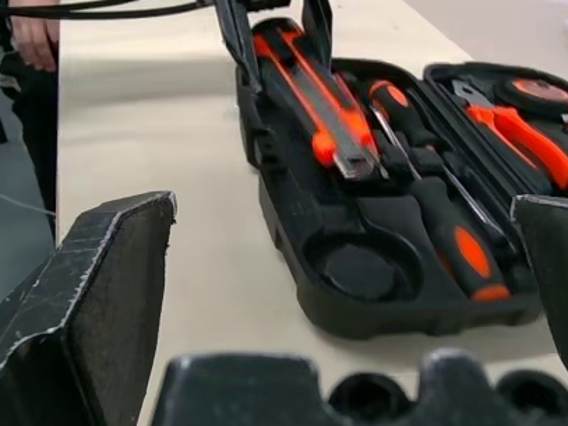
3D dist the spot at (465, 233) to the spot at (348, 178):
69 mm
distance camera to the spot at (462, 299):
254 mm
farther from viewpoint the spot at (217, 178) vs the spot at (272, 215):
the spot at (217, 178)
